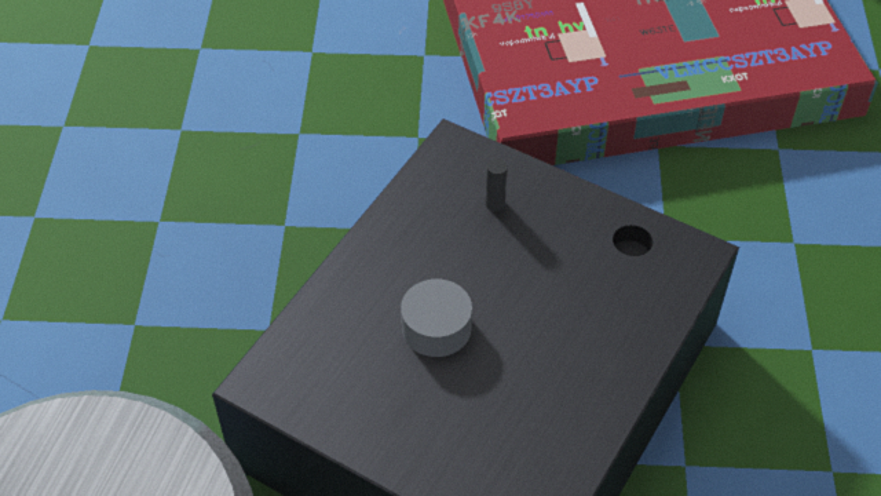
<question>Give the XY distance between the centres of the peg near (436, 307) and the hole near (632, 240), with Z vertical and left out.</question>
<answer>About 58 mm</answer>
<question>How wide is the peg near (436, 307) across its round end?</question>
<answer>About 17 mm</answer>
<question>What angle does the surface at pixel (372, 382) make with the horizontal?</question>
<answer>About 0°</answer>
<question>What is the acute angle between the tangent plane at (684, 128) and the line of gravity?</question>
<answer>About 0°</answer>
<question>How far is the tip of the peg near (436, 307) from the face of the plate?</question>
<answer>About 9 mm</answer>
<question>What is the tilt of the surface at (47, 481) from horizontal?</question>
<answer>About 0°</answer>
